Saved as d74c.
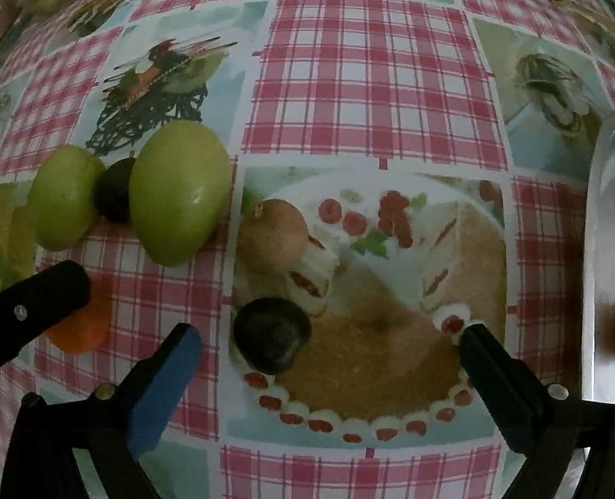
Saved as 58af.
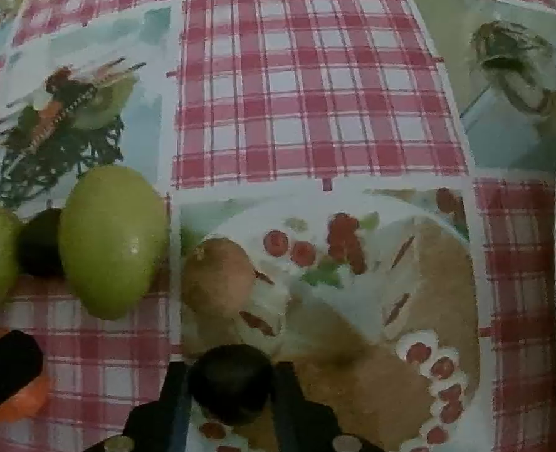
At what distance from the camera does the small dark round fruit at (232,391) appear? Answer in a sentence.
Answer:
The distance between the lens and the small dark round fruit at (232,391) is 11.0 cm.
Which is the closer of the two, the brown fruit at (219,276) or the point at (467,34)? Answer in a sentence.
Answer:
In the comparison between the brown fruit at (219,276) and the point at (467,34), the closer to the camera is the brown fruit at (219,276).
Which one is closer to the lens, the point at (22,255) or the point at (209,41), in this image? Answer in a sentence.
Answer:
Of the point at (22,255) and the point at (209,41), the camera is closer to the point at (22,255).
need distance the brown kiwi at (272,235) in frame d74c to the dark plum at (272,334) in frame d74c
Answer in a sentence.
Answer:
Between the brown kiwi at (272,235) in frame d74c and the dark plum at (272,334) in frame d74c, the distance is 3.3 cm.
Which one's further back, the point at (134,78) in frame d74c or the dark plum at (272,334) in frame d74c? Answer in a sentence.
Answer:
Out of the point at (134,78) in frame d74c and the dark plum at (272,334) in frame d74c, the one further from the camera is the point at (134,78) in frame d74c.
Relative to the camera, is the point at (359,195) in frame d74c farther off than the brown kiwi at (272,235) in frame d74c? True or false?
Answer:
true
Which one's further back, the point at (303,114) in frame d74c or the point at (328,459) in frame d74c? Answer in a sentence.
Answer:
For the point at (303,114) in frame d74c versus the point at (328,459) in frame d74c, the deeper object is the point at (303,114) in frame d74c.
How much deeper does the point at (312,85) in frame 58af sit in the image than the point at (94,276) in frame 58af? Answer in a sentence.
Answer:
The depth gap between the point at (94,276) in frame 58af and the farther point at (312,85) in frame 58af is 4.9 cm.
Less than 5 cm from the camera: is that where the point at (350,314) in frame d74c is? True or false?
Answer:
false
